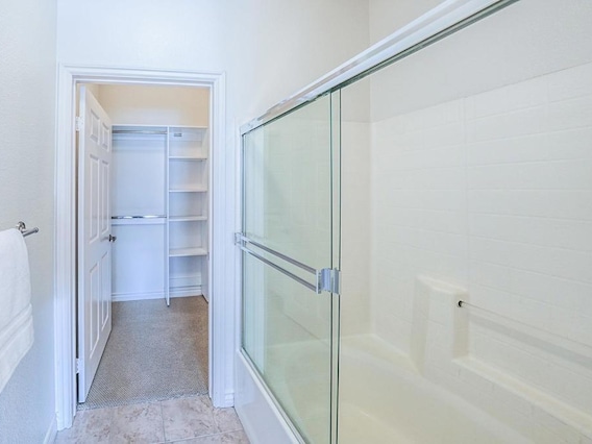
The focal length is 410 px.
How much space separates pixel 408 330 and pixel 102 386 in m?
1.95

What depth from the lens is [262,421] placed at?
1.92 meters

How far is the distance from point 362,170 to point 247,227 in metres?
0.90

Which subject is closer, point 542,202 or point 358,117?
point 542,202

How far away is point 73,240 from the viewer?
228cm

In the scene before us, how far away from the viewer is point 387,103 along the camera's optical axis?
2607 mm

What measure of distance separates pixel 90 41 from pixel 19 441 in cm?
190

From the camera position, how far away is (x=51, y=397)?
215 centimetres

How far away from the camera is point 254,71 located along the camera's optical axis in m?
2.45

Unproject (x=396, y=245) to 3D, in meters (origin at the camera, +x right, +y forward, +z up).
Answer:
(0.63, 2.54, -0.15)

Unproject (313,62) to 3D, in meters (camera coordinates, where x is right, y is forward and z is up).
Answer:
(0.11, 2.58, 1.00)

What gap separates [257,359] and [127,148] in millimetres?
3330

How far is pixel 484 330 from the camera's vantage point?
1.81 meters

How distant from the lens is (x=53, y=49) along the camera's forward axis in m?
2.13

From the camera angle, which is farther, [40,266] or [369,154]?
[369,154]

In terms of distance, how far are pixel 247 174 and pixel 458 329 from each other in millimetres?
1408

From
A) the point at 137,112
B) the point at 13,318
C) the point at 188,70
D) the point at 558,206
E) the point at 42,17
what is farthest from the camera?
the point at 137,112

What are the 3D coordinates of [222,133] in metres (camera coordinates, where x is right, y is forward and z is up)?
(-0.43, 2.41, 0.51)

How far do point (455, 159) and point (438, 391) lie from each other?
112cm

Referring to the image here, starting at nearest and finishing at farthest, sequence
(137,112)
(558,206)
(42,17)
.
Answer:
(558,206) → (42,17) → (137,112)

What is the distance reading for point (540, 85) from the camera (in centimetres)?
156

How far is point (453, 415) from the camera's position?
5.78ft
